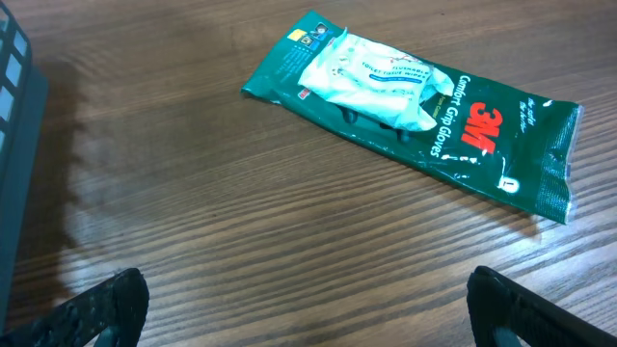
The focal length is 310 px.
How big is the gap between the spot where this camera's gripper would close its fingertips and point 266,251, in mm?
142

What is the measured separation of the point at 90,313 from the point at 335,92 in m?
0.245

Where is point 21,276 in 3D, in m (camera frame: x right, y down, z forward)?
(-0.202, 0.072, 0.218)

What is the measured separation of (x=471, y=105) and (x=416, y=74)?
0.065 metres

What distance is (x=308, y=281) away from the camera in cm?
22.2

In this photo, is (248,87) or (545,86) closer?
(248,87)

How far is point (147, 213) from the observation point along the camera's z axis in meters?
0.244

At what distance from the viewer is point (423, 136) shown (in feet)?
0.900

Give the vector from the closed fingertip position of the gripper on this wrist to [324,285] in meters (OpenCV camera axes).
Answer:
(0.012, 0.045, 0.125)

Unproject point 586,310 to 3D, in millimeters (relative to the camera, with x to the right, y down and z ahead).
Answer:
(193, 95, 216)

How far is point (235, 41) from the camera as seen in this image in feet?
1.132

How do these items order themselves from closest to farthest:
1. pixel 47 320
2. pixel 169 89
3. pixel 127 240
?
pixel 47 320, pixel 127 240, pixel 169 89

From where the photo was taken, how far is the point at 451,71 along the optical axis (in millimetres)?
313

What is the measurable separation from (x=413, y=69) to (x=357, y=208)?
130mm

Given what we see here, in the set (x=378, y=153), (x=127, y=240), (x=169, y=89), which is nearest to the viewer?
(x=127, y=240)

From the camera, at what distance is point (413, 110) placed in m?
0.266

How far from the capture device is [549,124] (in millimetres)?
277

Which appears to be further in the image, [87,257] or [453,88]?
[453,88]

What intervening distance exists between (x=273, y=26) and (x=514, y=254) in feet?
1.076

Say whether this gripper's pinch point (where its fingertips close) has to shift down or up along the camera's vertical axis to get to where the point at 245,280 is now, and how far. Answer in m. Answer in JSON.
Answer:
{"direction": "down", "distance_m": 0.041}

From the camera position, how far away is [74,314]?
6.8 centimetres

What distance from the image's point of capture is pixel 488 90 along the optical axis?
0.298 meters

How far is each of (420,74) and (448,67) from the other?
7.4cm

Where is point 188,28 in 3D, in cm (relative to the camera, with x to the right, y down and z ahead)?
(-13.8, -16.6, 35.6)

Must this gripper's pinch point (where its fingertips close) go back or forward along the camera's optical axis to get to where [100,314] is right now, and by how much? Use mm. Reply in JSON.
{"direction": "back", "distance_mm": 20}

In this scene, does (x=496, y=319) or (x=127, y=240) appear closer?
(x=496, y=319)

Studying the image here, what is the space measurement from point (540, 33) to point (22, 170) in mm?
535
